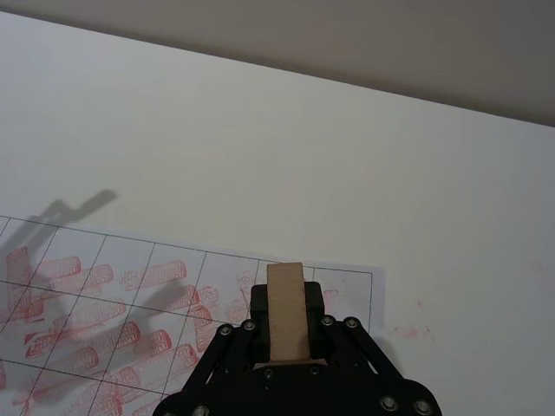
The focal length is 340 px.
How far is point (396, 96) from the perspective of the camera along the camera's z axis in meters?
0.231

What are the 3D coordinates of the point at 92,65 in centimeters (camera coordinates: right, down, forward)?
(-13.8, -10.8, 25.4)

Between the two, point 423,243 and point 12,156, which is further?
point 12,156

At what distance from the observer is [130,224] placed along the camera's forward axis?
20.0cm

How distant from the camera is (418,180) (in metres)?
0.202

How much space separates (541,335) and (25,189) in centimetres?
30.2

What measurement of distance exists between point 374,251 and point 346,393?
0.316 ft

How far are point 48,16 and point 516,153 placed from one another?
0.379 m

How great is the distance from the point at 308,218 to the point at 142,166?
0.110 meters

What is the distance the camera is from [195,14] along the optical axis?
10.69 inches

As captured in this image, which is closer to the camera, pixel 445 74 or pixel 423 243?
pixel 423 243

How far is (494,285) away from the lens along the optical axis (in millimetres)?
176

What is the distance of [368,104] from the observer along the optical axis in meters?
0.229

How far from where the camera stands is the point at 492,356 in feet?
0.538

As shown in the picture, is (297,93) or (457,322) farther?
(297,93)

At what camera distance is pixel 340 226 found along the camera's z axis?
0.633 ft

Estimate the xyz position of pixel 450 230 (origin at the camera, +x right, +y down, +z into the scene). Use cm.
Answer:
(9.7, 1.3, 18.9)
